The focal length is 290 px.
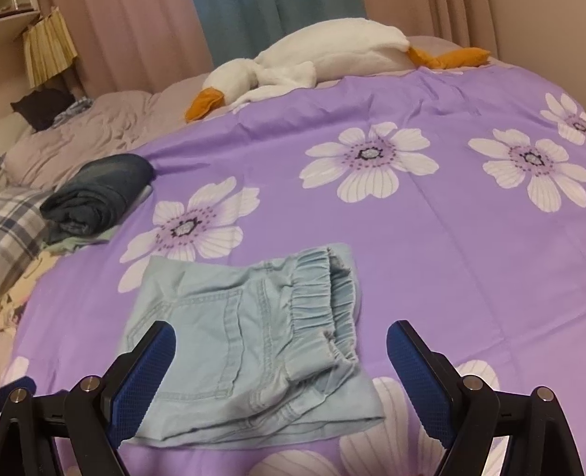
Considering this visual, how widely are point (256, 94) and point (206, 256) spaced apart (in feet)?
1.521

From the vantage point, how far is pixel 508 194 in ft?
0.980

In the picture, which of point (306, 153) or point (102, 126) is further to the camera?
point (102, 126)

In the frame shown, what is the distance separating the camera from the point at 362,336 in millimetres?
223

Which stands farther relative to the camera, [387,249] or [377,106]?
[377,106]

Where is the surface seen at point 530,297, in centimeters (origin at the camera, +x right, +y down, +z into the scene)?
(21.9, 5.3, 19.5)

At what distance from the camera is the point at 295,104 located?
0.564m

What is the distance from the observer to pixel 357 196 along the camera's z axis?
376mm

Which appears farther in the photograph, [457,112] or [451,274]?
[457,112]

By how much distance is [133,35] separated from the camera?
1.021 metres

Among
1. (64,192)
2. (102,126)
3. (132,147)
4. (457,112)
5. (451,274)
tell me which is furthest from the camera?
(102,126)

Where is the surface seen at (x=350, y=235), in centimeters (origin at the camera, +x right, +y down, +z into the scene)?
(6.6, -0.3, 32.4)

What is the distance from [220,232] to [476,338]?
329mm

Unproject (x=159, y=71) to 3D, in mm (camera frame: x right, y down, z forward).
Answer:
(-658, -839, 1157)

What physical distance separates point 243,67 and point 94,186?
1.907ft

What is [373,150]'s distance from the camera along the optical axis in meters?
0.459

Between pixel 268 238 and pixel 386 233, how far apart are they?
5.52 inches

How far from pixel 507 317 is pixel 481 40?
5.141 ft

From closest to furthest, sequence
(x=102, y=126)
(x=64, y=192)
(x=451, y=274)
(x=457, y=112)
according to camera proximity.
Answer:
(x=451, y=274), (x=64, y=192), (x=457, y=112), (x=102, y=126)

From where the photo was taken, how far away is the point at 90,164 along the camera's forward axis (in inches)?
21.17

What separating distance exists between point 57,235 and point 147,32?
1178mm

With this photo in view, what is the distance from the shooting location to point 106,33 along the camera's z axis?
3.216ft

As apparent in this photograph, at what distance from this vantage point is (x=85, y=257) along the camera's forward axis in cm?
43.6
